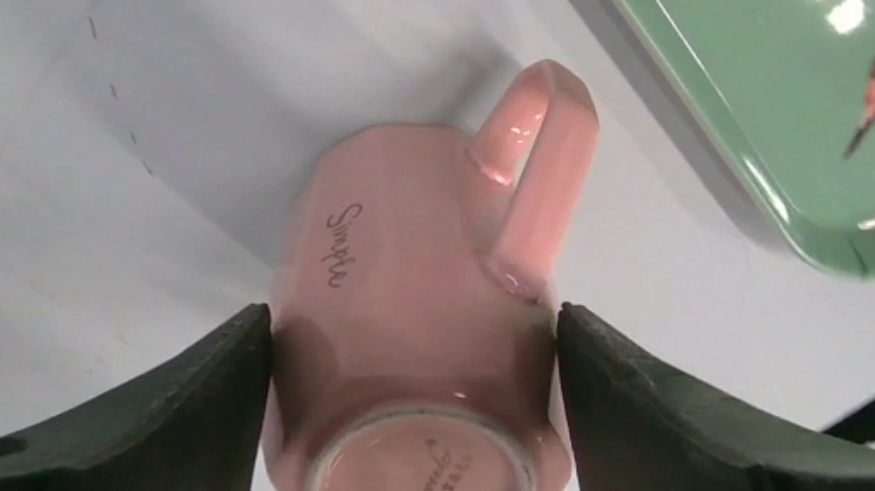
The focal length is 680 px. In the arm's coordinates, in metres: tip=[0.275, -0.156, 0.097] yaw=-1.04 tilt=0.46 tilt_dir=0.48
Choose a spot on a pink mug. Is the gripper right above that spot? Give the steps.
Pink mug: at (415, 451)
Spot straight below the gripper: (415, 321)
Error right in the image ≈ 0.000 m
Error up in the image ≈ -0.016 m
Image right, in the arm's axes = (cos(yaw), sin(yaw)) = (cos(-1.04), sin(-1.04)) = (0.506, -0.862)
Image up, in the arm's axes = (-sin(yaw), cos(yaw)) = (0.862, 0.506)
Move = error right * image right + error up * image up = 0.000 * (0.506, -0.862) + (-0.016) * (0.862, 0.506) = (-0.014, -0.008) m
Goal = tip + move = (0.275, -0.156) + (-0.014, -0.008) = (0.261, -0.164) m
Length of the move = sqrt((-0.014)^2 + (-0.008)^2) = 0.016 m
Lined up (within 0.02 m)? 0.016 < 0.02, so yes
